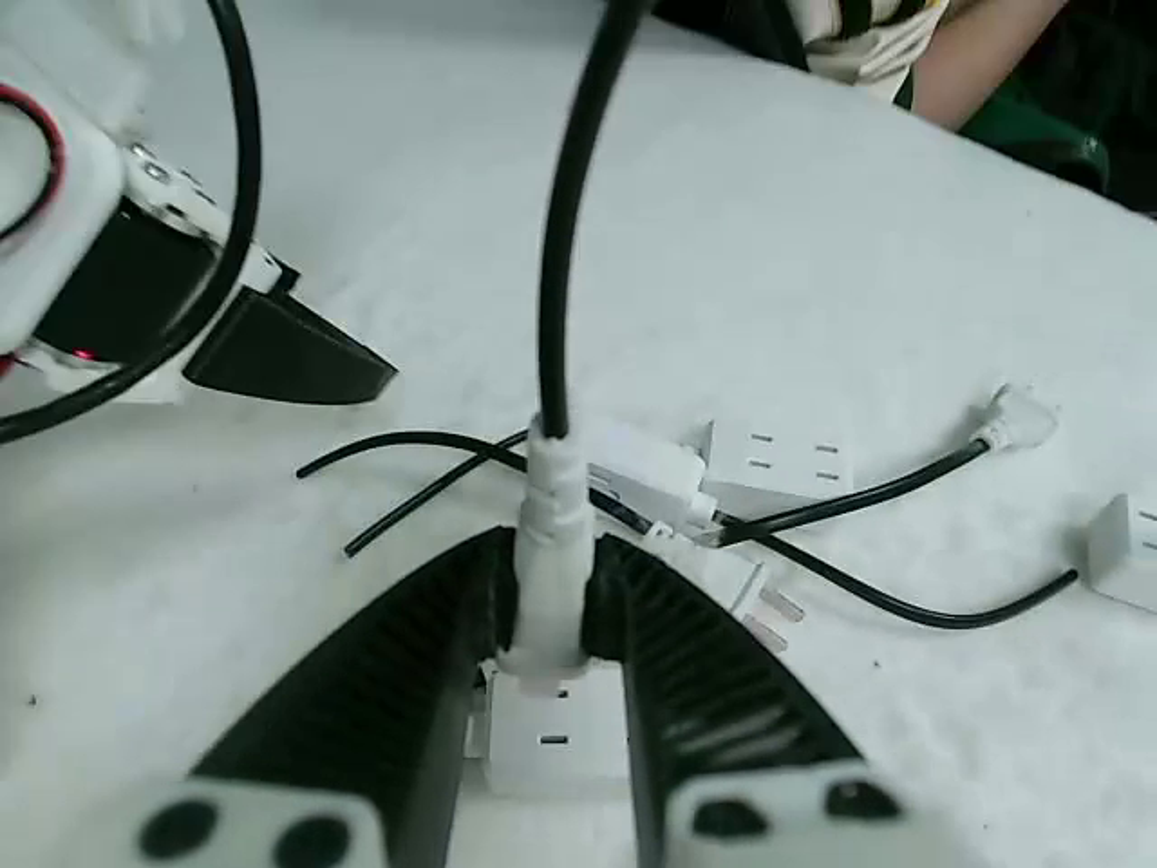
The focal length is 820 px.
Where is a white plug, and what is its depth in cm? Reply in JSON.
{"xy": [1123, 534], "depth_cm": 25.1}
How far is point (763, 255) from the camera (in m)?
0.373
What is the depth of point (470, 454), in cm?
29.9
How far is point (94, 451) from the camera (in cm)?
29.9
